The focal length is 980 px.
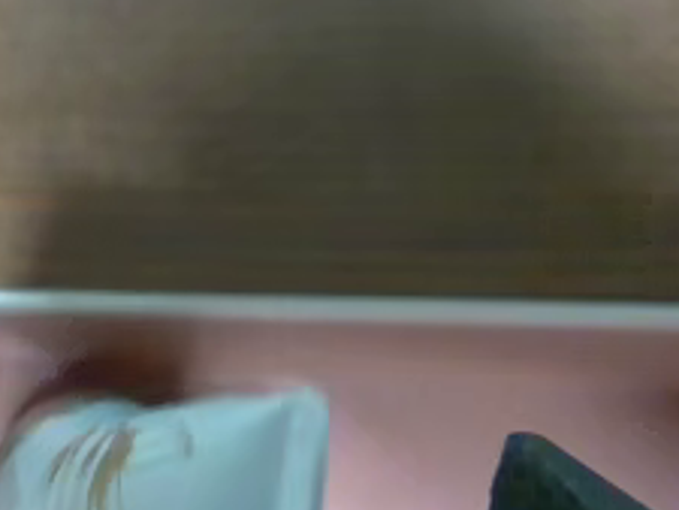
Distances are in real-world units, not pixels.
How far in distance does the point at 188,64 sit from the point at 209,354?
0.11 metres

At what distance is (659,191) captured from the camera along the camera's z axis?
0.30m

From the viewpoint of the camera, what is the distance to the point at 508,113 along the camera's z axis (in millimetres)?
303

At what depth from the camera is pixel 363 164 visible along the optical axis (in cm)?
29.2

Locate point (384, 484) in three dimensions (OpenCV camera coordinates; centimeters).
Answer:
(1.0, 5.8, 26.8)

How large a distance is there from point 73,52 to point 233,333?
131 millimetres

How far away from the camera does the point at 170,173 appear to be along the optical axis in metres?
0.28

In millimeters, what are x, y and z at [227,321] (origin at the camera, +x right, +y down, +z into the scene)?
(-22, 13, 192)

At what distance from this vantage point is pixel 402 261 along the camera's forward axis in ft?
0.94

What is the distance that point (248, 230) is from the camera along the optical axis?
0.28 meters

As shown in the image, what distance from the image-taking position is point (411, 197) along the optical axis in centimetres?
29.2

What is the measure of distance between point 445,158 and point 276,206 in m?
0.05

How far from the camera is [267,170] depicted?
11.32 inches

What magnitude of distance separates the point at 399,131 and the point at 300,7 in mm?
50

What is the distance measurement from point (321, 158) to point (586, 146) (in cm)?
7.7

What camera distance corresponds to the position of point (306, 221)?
0.936ft

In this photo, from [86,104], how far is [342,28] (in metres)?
0.08

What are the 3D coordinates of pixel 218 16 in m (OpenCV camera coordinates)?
(-0.037, -0.074, 0.299)
